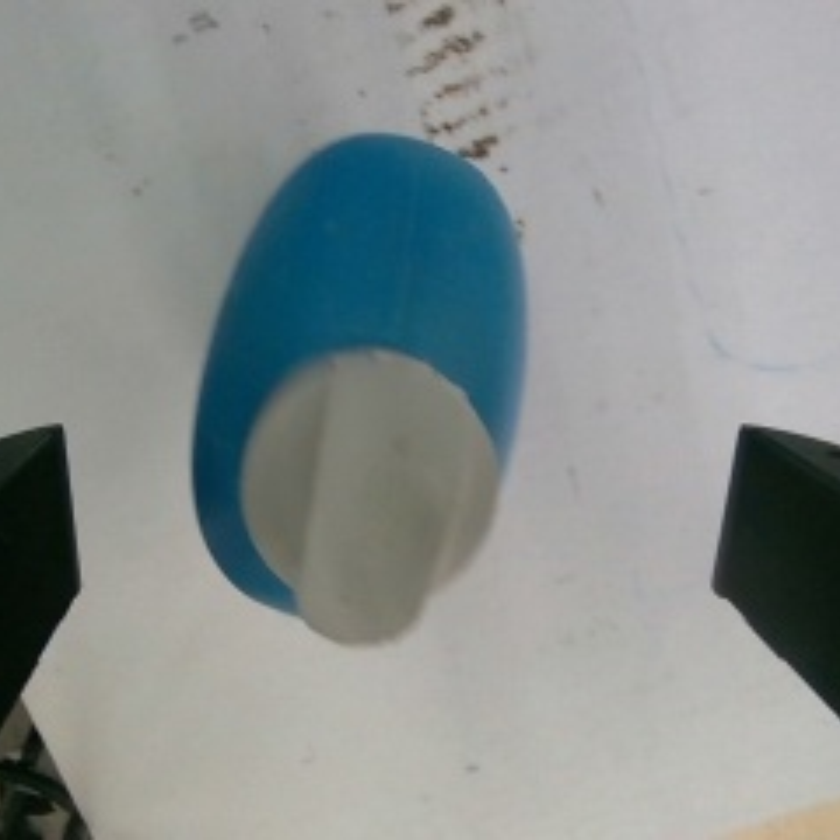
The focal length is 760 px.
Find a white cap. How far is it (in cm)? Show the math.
Position in the image: (372, 491)
Edge pixels: (282, 578), (450, 386)
Apparent size = sqrt((450 - 282)**2 + (578 - 386)**2) = 255 px
Real size ~ 3.2 cm
Depth = focal length * real size / apparent size = 760 * 3.2 / 255 = 9.5 cm
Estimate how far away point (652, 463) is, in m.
0.294
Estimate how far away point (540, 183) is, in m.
0.271
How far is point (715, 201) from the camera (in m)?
0.274
